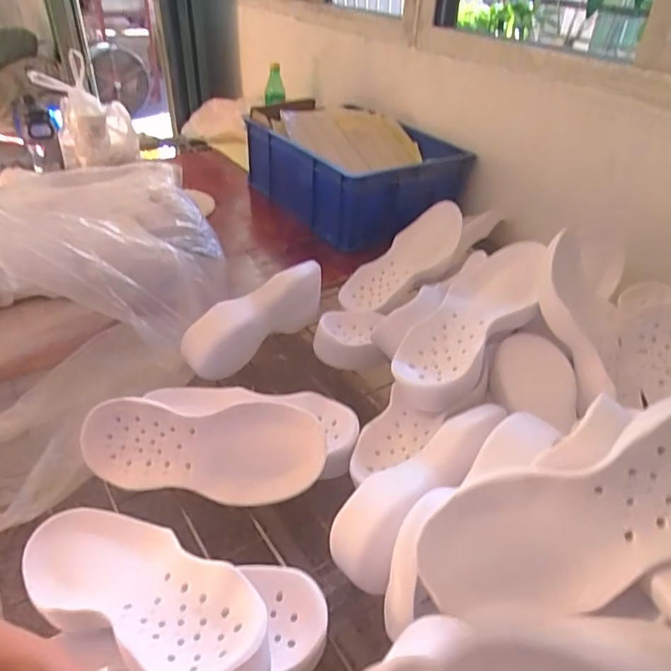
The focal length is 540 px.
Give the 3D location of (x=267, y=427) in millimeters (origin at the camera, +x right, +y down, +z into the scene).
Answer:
(-82, 110, 649)

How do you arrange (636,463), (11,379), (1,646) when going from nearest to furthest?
(1,646), (636,463), (11,379)

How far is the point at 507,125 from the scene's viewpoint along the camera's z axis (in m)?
1.20

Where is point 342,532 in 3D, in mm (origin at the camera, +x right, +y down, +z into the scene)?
(7, 206, 565)

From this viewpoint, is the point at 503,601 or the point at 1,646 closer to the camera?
the point at 1,646

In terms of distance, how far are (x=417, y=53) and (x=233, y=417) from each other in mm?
976

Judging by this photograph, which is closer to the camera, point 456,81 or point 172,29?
point 456,81

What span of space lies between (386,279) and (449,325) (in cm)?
25.9

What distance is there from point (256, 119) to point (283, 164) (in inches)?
5.46

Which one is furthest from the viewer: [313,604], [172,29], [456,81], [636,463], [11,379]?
[172,29]

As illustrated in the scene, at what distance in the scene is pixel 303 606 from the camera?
0.51 m

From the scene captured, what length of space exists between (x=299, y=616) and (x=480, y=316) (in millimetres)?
433

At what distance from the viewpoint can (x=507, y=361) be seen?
29.75 inches

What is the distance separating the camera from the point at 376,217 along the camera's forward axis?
1168 millimetres

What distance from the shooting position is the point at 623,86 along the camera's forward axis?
0.88 metres

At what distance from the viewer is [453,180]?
1.14m

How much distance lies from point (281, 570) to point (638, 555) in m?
0.32

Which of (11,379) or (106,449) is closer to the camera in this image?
(106,449)

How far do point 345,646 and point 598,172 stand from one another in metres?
0.91

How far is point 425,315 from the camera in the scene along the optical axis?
0.76 meters

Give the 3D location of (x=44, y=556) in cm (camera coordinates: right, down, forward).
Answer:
(-28.9, 22.0, 53.6)

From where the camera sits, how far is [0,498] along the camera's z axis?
25.29 inches

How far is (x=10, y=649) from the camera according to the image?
286mm
